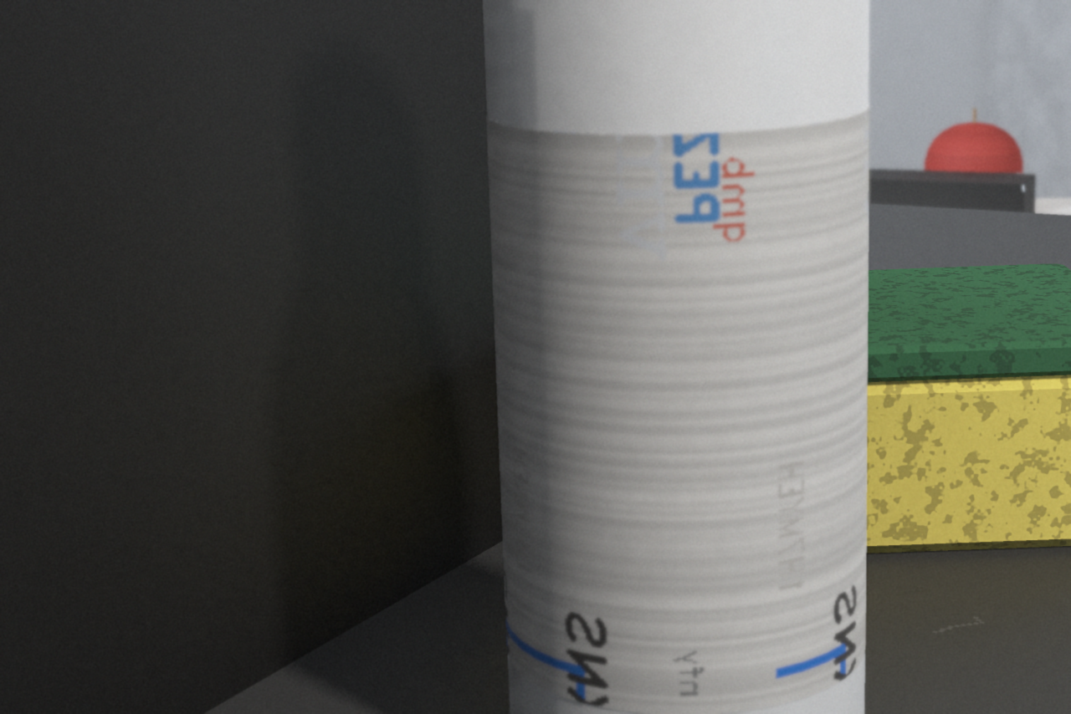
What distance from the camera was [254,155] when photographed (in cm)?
28.8

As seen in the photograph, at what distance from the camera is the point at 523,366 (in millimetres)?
249

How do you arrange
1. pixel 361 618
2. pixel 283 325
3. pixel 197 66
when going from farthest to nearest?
pixel 361 618 > pixel 283 325 > pixel 197 66

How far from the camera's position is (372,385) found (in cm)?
31.9

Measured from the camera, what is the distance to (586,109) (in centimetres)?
23.3

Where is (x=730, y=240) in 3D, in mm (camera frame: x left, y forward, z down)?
(-22, 234, -13)

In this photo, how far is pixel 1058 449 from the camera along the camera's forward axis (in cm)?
34.0

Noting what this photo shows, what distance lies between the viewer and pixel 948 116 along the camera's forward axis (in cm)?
385.3

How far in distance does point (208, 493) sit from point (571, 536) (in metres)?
0.063

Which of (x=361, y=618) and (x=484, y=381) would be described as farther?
(x=484, y=381)

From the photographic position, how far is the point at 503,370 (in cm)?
25.5

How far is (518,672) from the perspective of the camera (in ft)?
0.863

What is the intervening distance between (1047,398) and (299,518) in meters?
0.126

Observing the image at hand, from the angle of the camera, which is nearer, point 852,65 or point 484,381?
point 852,65

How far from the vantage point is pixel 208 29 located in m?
0.277

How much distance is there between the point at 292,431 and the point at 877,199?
109.0 cm

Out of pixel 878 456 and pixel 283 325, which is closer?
pixel 283 325

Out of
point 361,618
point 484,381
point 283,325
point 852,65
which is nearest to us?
point 852,65

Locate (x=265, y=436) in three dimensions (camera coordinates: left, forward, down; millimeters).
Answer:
(39, 296, 12)

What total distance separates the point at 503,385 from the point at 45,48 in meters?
0.070

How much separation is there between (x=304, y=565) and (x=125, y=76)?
8.3 cm

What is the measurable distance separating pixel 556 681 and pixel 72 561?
0.212 feet

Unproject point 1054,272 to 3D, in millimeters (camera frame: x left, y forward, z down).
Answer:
(-99, 389, -16)
